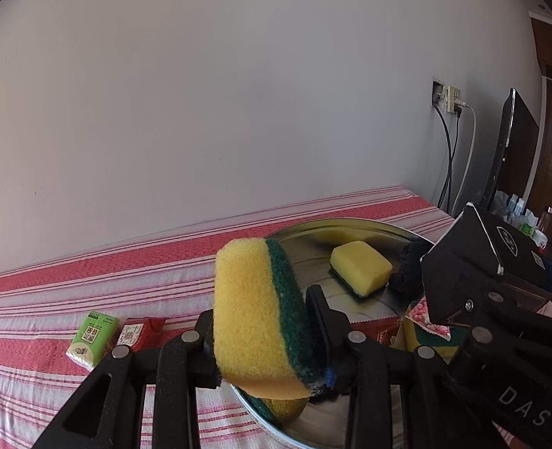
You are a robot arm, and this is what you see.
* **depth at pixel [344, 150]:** 45.3 centimeters.
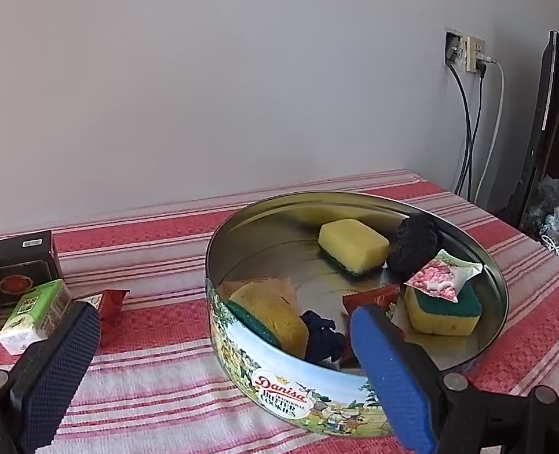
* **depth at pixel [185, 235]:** 42.7 centimeters.
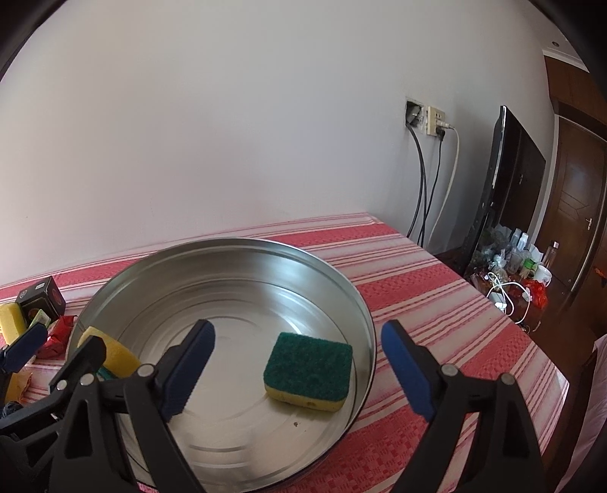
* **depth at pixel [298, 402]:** 15.5 centimeters.
